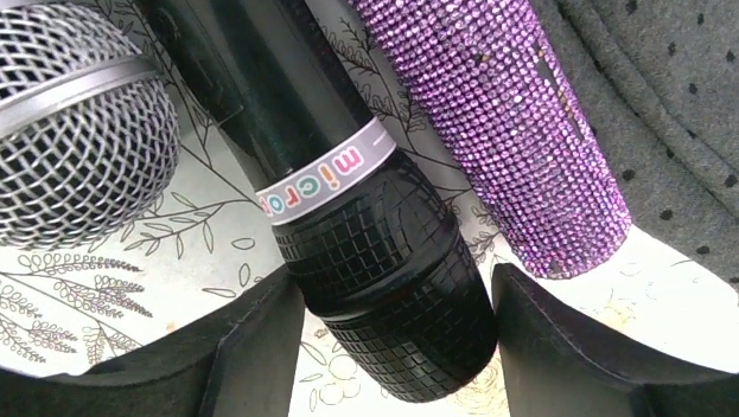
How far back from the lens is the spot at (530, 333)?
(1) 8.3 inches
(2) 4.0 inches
2
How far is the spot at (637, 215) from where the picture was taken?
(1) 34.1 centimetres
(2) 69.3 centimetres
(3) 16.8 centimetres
3
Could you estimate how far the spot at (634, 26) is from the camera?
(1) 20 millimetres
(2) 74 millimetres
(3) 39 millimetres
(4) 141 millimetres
4
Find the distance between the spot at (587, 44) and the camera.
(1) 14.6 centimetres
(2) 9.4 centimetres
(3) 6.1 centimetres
1
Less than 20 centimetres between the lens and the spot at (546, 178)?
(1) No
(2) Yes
2
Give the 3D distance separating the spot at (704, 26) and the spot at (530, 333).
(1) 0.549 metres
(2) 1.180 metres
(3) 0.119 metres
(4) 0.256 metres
3
